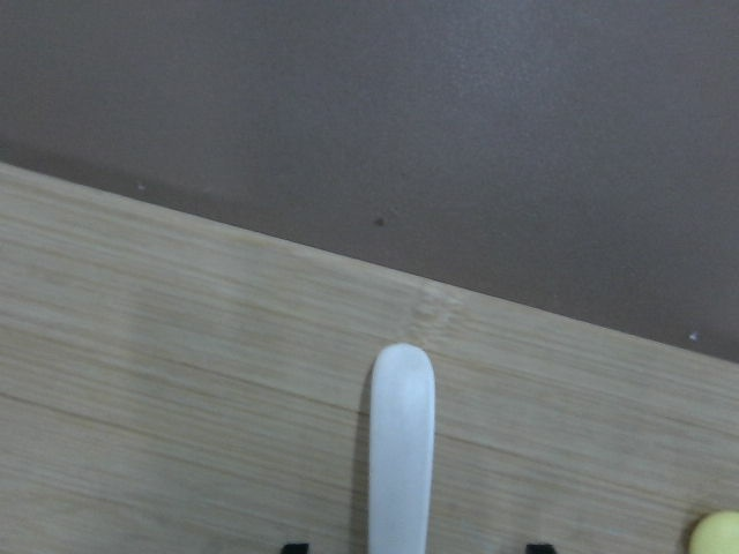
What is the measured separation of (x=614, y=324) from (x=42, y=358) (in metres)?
0.172

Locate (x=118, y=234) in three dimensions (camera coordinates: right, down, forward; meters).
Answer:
(-0.072, -0.011, 0.152)

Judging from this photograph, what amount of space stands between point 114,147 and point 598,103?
0.499 feet

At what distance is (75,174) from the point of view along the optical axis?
166 millimetres

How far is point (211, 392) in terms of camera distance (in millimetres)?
153

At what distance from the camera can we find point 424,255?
16.8 centimetres

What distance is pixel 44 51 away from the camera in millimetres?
165

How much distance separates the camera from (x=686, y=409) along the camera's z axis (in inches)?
6.07

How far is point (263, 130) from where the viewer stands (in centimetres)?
16.7

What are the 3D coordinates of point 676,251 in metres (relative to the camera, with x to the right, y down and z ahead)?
(0.097, -0.008, 0.168)

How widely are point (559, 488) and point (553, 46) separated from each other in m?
0.134

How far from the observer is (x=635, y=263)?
16.8 centimetres

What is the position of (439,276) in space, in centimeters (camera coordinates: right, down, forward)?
(2.2, 0.0, 16.8)

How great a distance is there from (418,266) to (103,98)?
11.2cm

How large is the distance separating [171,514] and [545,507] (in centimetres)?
10.8

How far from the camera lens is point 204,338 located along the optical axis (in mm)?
152

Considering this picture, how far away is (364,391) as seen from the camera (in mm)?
153

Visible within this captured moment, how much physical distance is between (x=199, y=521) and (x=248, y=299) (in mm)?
66
